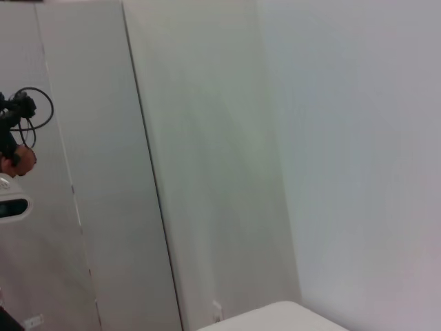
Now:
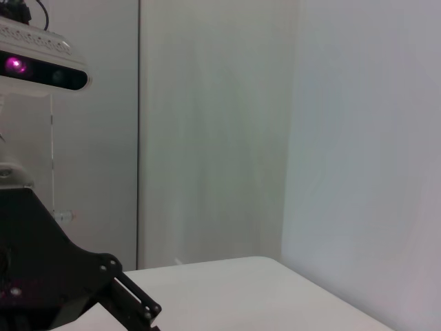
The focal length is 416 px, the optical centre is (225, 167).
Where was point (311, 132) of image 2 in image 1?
[302, 178]
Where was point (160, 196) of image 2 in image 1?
[188, 243]
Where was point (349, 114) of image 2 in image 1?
[330, 159]
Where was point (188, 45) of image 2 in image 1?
[185, 99]
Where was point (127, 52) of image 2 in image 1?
[132, 113]
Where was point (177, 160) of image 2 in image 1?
[196, 207]
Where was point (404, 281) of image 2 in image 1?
[415, 314]
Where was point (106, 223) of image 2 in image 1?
[143, 277]
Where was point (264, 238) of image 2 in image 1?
[291, 274]
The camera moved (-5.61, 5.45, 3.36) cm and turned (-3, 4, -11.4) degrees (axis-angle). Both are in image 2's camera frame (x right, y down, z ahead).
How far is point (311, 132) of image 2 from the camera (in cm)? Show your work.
Same point in image 1: (302, 178)
Lens distortion: small
With the camera's turn undone = (302, 178) rotated by (3, -4, 11.4) degrees = (271, 168)
Disparity in x = 271 − 311 = -40 px
Pixels from centre = 271 − 225 = 46 px
Depth = (focal length × move right − pixels from centre × move ahead) / disparity = (416 × (-5.61) − 46 × 3.36) / (-40) = (-2333.76 − 154.56) / (-40) = -2488.32 / (-40) = 62.2 cm
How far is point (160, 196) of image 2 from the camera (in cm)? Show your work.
Same point in image 1: (188, 243)
Lens distortion: small
With the camera's turn undone = (188, 243) rotated by (3, -4, 11.4) degrees = (147, 210)
Disparity in y = 210 − 196 = 14 px
Pixels from centre = 210 − 167 = 43 px
Depth = (focal length × move down − pixels from centre × move ahead) / disparity = (416 × 5.45 − 43 × 3.36) / 14 = (2267.2 − 144.48) / 14 = 2122.72 / 14 = 151.6 cm
